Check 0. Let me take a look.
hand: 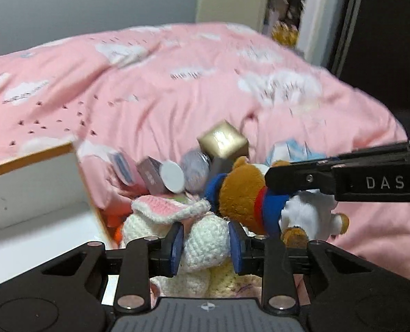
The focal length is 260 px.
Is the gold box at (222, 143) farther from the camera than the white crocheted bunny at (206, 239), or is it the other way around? The gold box.
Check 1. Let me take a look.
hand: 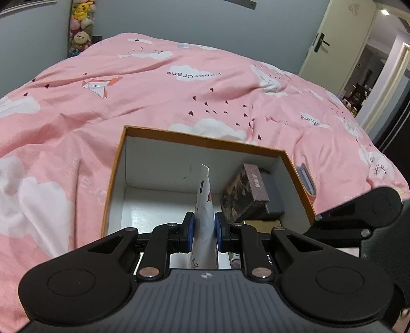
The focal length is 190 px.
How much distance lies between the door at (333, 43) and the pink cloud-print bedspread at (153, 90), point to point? 2324 millimetres.
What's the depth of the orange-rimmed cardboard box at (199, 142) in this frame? 224 millimetres.
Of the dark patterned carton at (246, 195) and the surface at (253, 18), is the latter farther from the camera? Yes.
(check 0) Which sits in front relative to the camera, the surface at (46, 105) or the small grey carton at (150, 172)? The small grey carton at (150, 172).
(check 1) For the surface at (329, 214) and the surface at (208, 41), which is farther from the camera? The surface at (208, 41).
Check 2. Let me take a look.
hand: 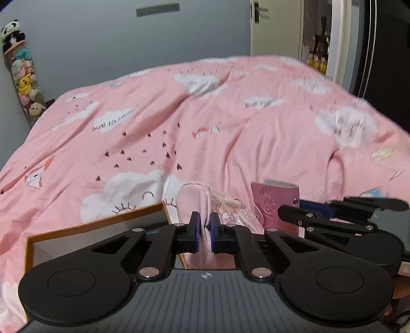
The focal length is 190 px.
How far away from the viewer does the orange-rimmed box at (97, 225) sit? 202 millimetres.
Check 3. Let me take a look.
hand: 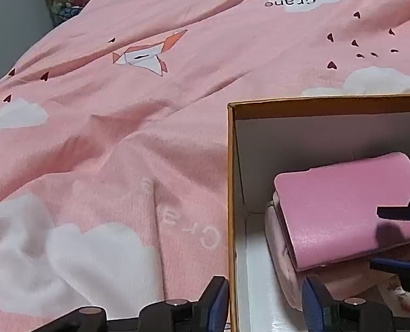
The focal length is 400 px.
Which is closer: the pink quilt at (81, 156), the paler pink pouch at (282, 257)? The paler pink pouch.
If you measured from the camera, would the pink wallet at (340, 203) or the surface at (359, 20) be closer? The pink wallet at (340, 203).
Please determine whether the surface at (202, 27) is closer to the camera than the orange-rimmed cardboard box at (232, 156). No.
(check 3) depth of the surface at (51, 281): 230 millimetres.
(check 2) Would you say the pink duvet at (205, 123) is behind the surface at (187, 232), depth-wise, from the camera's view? Yes.
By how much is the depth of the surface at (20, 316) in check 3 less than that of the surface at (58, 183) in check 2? 158 millimetres.
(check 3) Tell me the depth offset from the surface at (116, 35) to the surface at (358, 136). -325 millimetres.
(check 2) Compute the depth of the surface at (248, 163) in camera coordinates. 359 millimetres.
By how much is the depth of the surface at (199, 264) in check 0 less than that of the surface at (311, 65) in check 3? 261 millimetres.
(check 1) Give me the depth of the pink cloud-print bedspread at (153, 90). 437 millimetres.
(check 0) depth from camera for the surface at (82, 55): 696 millimetres.
